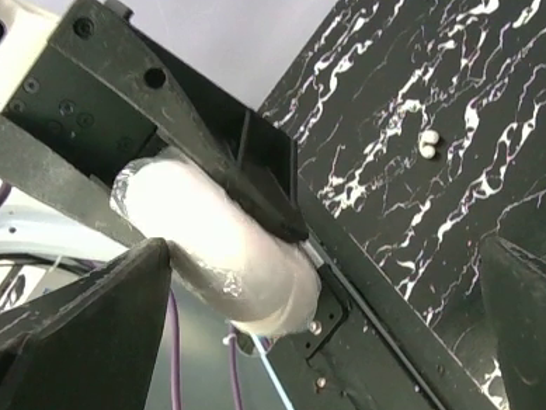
**Question:** Guess the length of the case. Measure in cm.
**Answer:** Estimated 7.4 cm.

**Question:** I'm about to grab the case. How wide is it (cm)?
**Answer:** The case: about 2.5 cm.

